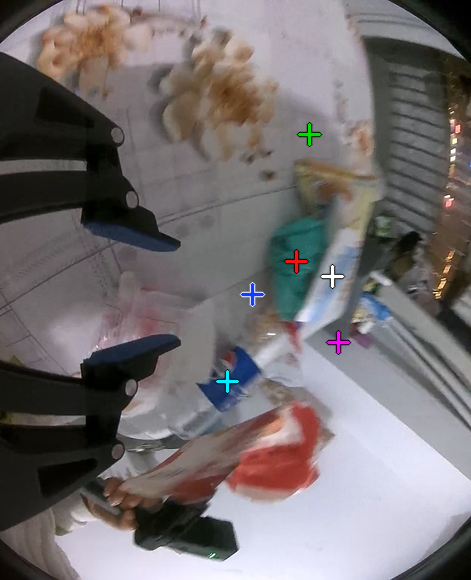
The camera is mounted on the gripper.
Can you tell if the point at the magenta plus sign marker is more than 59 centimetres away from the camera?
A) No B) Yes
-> B)
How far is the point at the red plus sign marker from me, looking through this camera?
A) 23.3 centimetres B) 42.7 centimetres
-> A)
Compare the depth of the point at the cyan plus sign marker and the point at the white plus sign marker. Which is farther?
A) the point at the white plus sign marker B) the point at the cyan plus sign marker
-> B)
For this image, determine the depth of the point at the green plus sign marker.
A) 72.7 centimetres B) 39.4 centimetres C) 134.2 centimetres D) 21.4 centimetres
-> D)
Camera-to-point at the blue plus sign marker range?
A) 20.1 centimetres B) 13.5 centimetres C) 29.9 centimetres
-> C)
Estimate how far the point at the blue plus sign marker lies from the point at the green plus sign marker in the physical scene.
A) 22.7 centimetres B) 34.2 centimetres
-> A)
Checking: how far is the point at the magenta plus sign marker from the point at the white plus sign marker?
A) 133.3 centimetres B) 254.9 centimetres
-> A)
